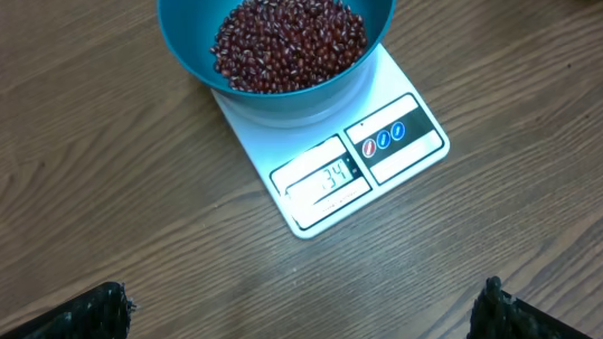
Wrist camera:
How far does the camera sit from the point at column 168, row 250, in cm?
31.6cm

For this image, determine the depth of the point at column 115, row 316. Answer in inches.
3.6in

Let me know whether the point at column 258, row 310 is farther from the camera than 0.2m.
yes

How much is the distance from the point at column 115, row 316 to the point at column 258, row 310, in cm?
22.1cm

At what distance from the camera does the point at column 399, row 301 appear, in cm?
28.9cm

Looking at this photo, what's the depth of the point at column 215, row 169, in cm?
33.3cm

